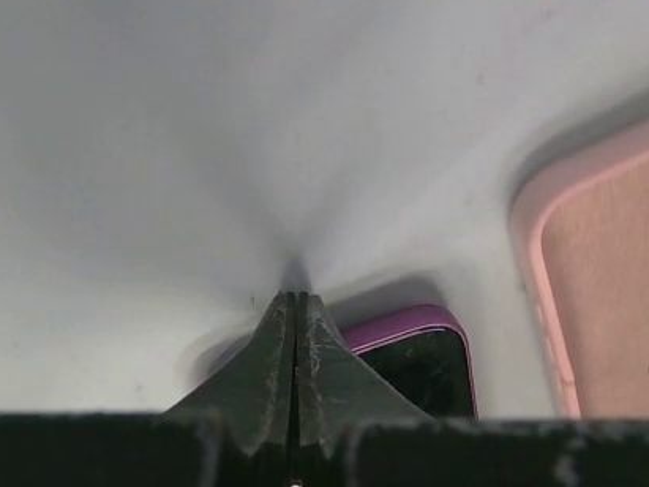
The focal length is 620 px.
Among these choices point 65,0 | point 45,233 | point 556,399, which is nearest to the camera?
point 65,0

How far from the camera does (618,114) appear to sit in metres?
0.14

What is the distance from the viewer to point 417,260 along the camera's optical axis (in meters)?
0.15

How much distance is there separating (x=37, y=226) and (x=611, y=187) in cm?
13.4

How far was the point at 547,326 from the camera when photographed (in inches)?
6.59

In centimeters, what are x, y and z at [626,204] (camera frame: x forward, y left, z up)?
(16.0, -7.7, 1.0)

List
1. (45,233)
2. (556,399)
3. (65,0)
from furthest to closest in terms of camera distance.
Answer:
(556,399) → (45,233) → (65,0)

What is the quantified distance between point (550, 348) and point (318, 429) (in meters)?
0.12

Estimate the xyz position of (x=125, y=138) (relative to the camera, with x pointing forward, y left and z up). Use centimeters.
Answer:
(11.9, 3.9, 2.0)

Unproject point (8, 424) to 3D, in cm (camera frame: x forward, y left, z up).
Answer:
(3.4, 1.8, -1.0)

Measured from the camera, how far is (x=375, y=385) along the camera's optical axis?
0.303ft

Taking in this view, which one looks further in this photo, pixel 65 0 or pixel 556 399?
pixel 556 399

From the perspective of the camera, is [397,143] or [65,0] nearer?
[65,0]

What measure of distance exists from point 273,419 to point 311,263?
0.227 ft

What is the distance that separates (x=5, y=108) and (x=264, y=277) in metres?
0.06

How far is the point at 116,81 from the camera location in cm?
11.3

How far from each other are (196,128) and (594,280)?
0.377ft

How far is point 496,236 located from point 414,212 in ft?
0.08

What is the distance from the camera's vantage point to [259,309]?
147 mm

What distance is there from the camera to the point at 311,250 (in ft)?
0.47

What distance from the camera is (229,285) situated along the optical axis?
0.465ft

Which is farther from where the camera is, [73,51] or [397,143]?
[397,143]

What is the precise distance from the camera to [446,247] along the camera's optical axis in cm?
15.2
